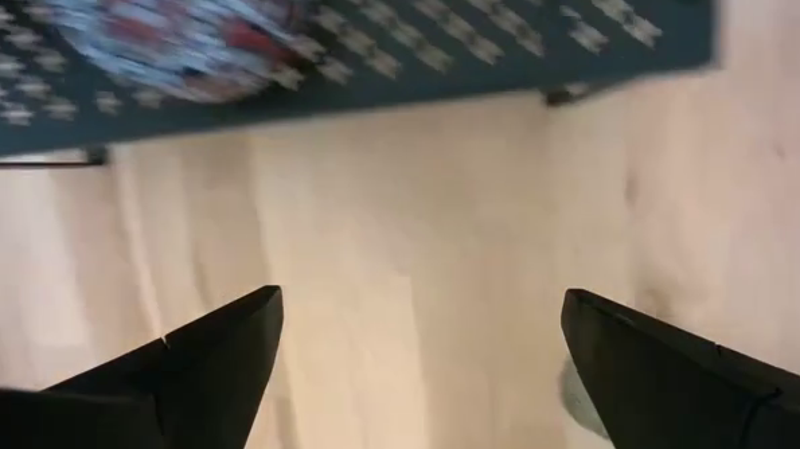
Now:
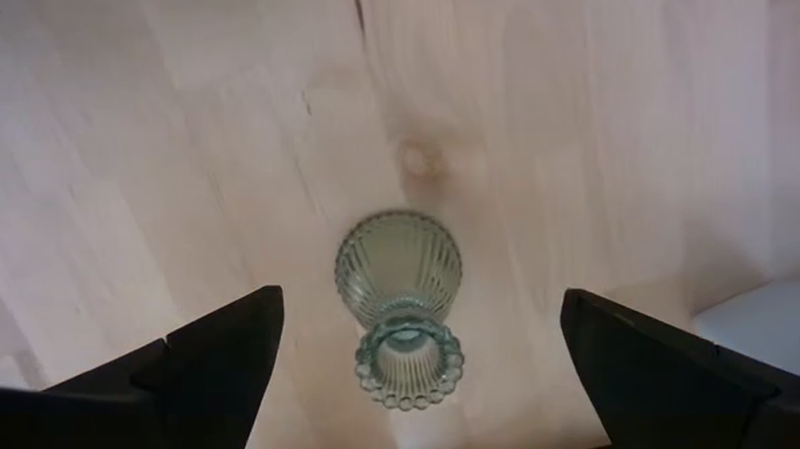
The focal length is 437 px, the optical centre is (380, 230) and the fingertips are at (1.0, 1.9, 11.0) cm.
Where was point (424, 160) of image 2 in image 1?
[654, 303]
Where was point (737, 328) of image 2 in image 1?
out of view
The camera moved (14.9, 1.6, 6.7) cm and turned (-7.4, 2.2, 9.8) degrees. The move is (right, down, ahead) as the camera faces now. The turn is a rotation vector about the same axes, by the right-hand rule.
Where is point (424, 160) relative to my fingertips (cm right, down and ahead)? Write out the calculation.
Same point in image 1: (654, 303)
Lens distortion: small
Without the rotation = (654, 303) rotated by (7.4, -2.2, -9.8) degrees = (633, 200)
Parallax in x = 633 - 424 = 209 px
Pixels from centre = 633 - 380 = 253 px
Depth = (focal length * move right - pixels from centre * move ahead) / parallax = (437 * 14.9 - 253 * 6.7) / 209 = (6511.3 - 1695.1) / 209 = 4816.2 / 209 = 23.0 cm
Right of the camera = (x - centre x) * depth / focal length = (424 - 380) * 23.0 / 437 = 2.3 cm
Down from the camera = (y - centre y) * depth / focal length = (160 - 230) * 23.0 / 437 = -3.7 cm
Offset = (right, down, depth) - fingertips = (2.3, -3.7, 23.0) - (1.0, 1.9, 11.0) = (1.3, -5.6, 12.0) cm
Would the fingertips close on that exact spot? no
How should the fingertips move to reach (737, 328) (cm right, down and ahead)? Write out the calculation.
Same point in image 1: out of view, so can't triangulate
Depth by eye ≈ 23.1 cm
Right of the camera ≈ 19.2 cm
Down from the camera ≈ 5.3 cm
Offset = (right, down, depth) - fingertips = (19.2, 5.3, 23.1) - (1.0, 1.9, 11.0) = (18.2, 3.4, 12.1) cm
Would the fingertips close on that exact spot? no
